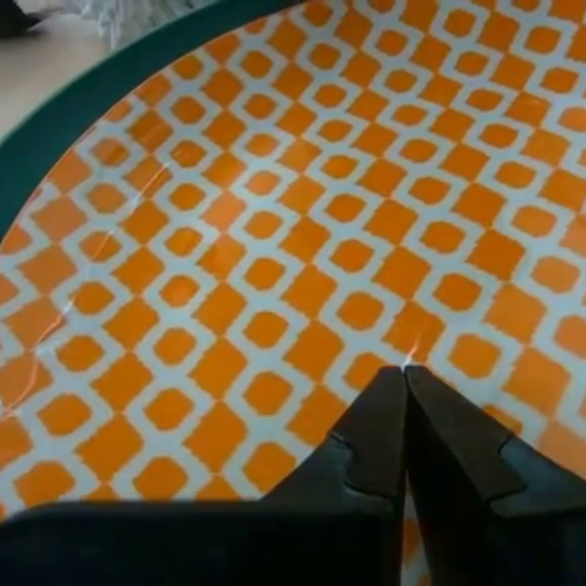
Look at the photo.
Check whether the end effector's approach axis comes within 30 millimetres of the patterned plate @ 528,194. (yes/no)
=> no
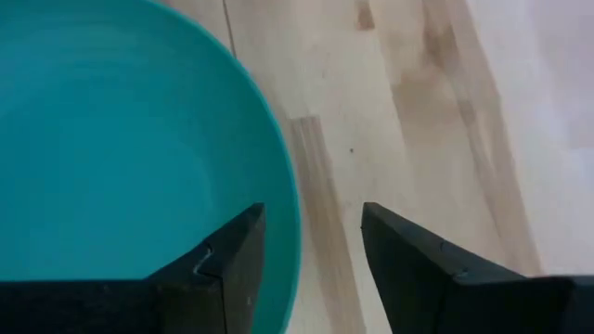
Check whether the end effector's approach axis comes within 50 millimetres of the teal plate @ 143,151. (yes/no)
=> no
